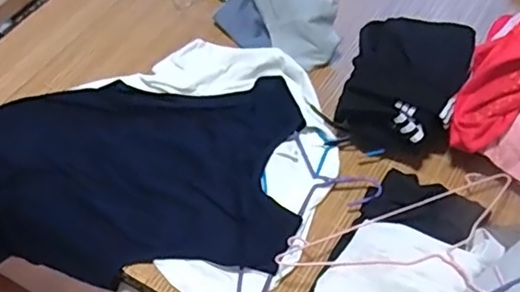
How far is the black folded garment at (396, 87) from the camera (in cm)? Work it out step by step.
Opposite edges: (429, 21), (387, 155)
Real span ≈ 21.8 cm
Span in the image = √((429 - 387)² + (155 - 21)²) = 140 px
Focal length ≈ 570 px
Depth = focal length · real span / span in the image = 570 · 21.8 / 140 = 88.8 cm
